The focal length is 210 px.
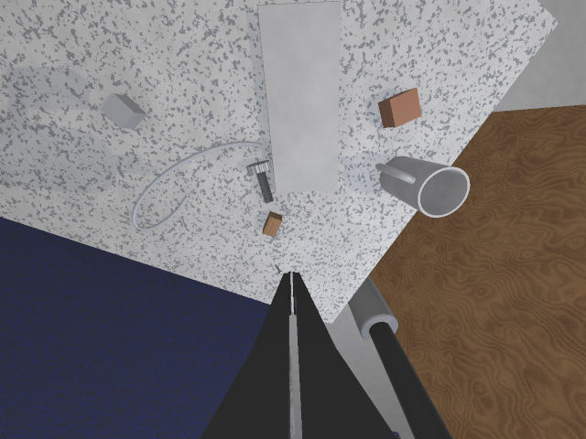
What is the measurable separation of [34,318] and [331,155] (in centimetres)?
72.3

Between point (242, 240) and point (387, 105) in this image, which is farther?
point (242, 240)

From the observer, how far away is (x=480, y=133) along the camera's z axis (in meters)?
0.61

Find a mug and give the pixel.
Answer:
[434,193]

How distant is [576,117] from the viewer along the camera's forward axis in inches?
16.73

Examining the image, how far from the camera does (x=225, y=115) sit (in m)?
0.32

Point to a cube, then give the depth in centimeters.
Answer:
[400,109], 29.3 centimeters

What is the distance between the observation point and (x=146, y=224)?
1.232 feet

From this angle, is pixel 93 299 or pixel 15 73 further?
pixel 93 299

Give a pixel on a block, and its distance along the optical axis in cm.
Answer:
[272, 224], 36.0 cm

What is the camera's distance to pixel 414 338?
1.792ft

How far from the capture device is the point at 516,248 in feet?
1.41

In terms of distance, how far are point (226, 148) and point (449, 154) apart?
1.216 feet

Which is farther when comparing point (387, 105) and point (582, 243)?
point (582, 243)

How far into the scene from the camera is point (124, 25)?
269mm

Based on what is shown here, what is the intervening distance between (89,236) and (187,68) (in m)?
0.33

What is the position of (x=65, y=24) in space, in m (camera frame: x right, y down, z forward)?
(-0.285, -0.244, 0.265)

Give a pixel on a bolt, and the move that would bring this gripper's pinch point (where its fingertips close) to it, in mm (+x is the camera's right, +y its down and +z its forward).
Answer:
[262,177], offset (-47, -98, 217)

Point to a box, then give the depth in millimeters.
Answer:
(302,91), 289 millimeters

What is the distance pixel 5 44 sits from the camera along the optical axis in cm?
26.9

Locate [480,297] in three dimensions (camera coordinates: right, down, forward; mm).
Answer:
(398, 167, 451)

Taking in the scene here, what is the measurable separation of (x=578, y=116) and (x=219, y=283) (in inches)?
31.30
